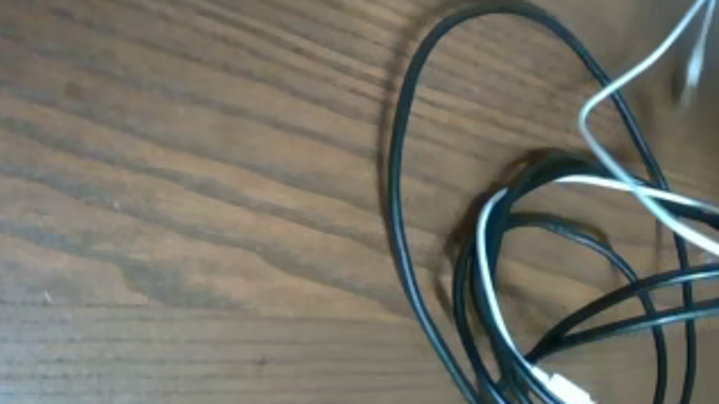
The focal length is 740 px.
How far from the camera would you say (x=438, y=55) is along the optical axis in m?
0.288

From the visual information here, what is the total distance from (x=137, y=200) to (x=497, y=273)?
5.92 inches

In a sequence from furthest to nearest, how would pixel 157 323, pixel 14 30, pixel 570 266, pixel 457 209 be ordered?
pixel 570 266
pixel 457 209
pixel 157 323
pixel 14 30

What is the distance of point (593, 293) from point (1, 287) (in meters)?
0.249

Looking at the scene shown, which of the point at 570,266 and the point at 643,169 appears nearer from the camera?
the point at 570,266

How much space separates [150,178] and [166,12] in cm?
4.9

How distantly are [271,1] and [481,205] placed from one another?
0.114 m

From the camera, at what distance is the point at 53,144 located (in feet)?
0.715

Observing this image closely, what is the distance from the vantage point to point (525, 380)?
30.2cm

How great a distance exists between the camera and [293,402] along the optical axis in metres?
0.260

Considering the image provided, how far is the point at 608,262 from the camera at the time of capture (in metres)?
0.351

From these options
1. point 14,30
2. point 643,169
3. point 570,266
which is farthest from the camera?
point 643,169

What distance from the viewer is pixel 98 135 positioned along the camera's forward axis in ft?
0.736

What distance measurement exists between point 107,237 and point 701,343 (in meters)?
0.331

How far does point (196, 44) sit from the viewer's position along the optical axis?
0.238 meters

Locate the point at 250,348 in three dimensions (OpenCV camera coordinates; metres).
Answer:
(-0.035, 0.049, 0.251)

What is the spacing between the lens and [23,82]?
0.703 ft

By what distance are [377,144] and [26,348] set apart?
130mm

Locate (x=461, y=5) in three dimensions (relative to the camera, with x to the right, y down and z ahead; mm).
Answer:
(41, -76, 294)

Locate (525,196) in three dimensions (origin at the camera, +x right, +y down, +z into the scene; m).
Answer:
(0.072, -0.003, 0.317)

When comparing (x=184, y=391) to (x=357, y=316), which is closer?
(x=184, y=391)

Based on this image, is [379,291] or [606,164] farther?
[606,164]

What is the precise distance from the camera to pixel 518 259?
12.45 inches
